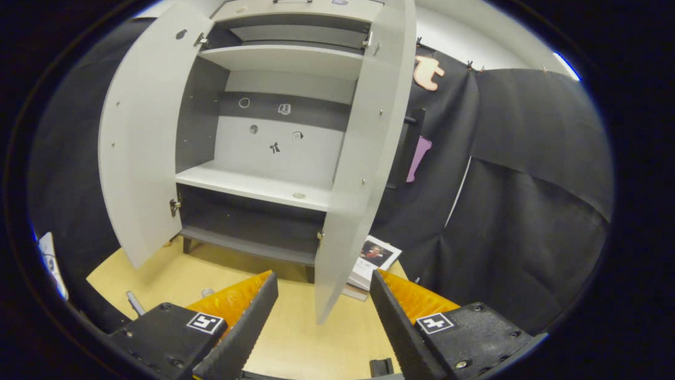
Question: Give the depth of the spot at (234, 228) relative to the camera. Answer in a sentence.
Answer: The image puts the spot at (234, 228) at a depth of 61.3 cm.

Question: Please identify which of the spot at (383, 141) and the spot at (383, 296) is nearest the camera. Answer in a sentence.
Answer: From the camera's viewpoint, the closer of the spot at (383, 141) and the spot at (383, 296) is the spot at (383, 296).

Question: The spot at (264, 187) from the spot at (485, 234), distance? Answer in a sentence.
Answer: A string stretched from the spot at (264, 187) to the spot at (485, 234) would measure 105.5 cm.

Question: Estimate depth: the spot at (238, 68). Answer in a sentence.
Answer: The estimated depth of the spot at (238, 68) from the camera is 50.1 cm.

